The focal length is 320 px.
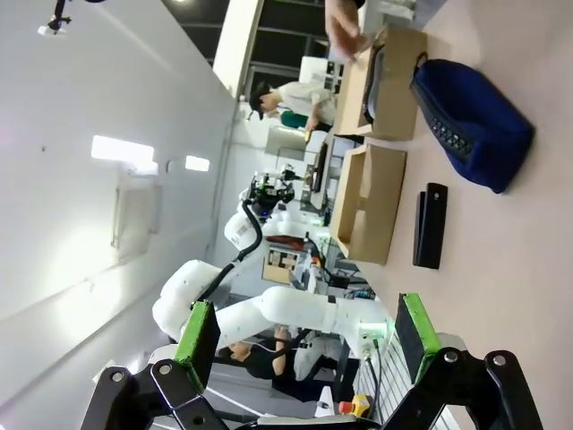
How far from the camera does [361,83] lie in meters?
0.796

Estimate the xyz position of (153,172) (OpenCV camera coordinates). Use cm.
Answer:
(-140.9, -51.4, 323.5)

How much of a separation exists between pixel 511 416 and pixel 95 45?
2506 mm

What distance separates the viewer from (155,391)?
0.088m

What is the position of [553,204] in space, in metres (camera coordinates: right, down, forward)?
(0.227, -0.014, 0.212)

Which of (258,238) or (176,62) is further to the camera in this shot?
(176,62)

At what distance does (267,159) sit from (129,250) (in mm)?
3444

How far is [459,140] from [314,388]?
2.995 metres

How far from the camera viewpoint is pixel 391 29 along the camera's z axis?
55.6 cm

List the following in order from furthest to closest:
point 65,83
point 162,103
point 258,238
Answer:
1. point 162,103
2. point 65,83
3. point 258,238

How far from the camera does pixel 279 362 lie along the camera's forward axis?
105.04 inches

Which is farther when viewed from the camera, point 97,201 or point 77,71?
point 97,201

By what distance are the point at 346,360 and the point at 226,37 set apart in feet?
17.362

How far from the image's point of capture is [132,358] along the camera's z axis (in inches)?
133.07

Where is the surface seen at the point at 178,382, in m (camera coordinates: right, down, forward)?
(-0.034, 0.050, 0.089)

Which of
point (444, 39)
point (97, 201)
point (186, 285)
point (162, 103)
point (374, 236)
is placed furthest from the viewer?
point (162, 103)

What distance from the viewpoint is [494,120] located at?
0.863 ft

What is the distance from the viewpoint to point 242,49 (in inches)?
200.10

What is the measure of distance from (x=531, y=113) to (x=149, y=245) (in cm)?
377.6

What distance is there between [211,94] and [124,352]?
12.081 feet

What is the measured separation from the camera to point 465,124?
26.4cm

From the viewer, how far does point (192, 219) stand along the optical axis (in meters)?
4.932

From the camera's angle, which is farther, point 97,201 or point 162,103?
point 162,103
